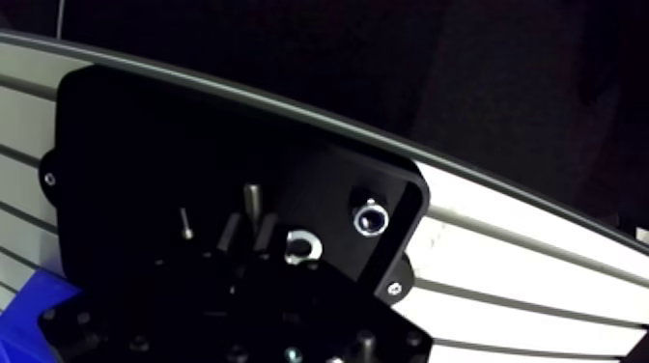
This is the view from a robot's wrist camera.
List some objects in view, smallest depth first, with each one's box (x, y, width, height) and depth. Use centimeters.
metal screw: [129, 336, 21, 16]; 7.8 cm
metal screw: [406, 331, 16, 17]; 9.2 cm
metal screw: [77, 312, 14, 12]; 9.3 cm
metal screw: [357, 330, 18, 18]; 9.4 cm
metal ring: [353, 198, 36, 39]; 18.1 cm

